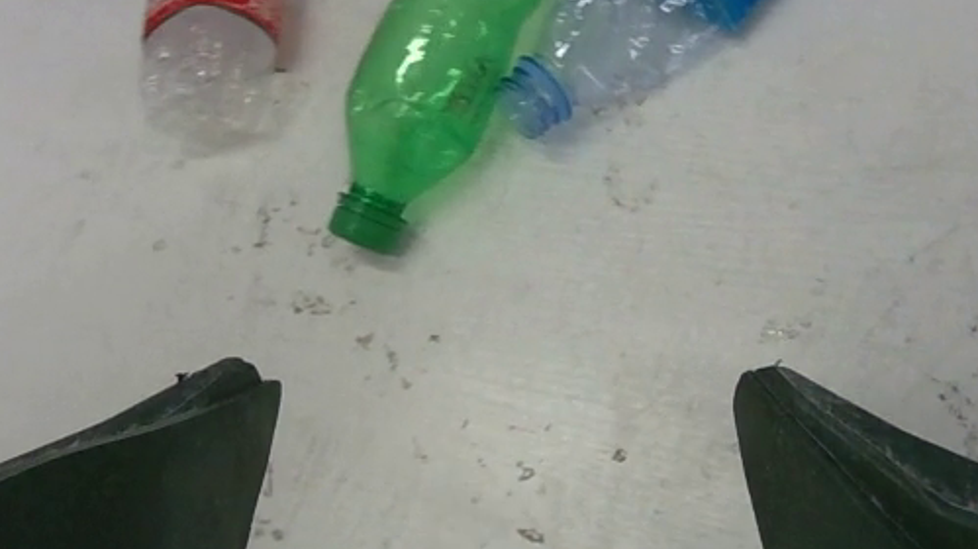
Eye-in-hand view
Prompt: Could you estimate how far the green bottle is from the gripper's fingertips in each direction? Please give signed x, y, z in cm, where the axes are x forward, y left, z up.
Response: (20.3, 3.1, 10.6)

